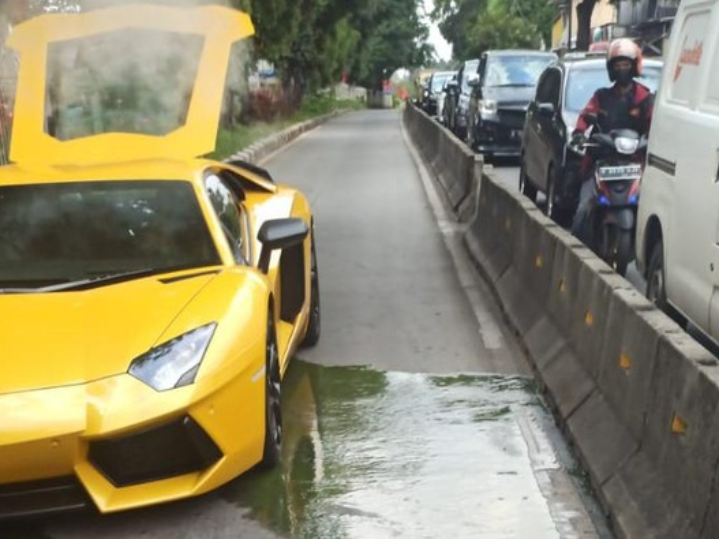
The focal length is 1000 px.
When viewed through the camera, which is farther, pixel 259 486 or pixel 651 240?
pixel 651 240

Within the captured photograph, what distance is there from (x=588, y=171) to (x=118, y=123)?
4596 mm

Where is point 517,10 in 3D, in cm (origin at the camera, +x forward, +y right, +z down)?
(7287, 1142, -1872)

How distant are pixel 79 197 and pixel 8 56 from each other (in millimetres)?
7196

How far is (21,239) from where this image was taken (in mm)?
4477

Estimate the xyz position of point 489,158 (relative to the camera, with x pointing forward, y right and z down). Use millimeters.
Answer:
(18013, 2314, -1975)

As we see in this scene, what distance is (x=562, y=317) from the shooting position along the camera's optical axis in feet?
18.2

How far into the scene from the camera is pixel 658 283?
239 inches

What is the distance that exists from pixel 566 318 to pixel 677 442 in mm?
2101

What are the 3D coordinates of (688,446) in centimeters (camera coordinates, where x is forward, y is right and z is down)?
(325, 106, 57)

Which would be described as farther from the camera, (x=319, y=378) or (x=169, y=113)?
(x=169, y=113)

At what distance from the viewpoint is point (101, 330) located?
12.1 ft

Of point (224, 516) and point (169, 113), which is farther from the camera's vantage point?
point (169, 113)

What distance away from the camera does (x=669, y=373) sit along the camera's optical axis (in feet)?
11.5

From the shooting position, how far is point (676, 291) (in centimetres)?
556

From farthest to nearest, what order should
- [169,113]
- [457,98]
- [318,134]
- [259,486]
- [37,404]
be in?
[318,134]
[457,98]
[169,113]
[259,486]
[37,404]

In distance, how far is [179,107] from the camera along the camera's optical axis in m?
9.63

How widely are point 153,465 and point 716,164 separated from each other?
3007mm

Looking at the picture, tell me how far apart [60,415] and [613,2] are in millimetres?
37509

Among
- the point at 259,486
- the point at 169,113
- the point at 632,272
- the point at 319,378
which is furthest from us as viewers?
the point at 169,113

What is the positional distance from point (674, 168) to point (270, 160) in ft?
54.5

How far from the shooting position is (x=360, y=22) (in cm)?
4524

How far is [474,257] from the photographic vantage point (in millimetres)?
9206
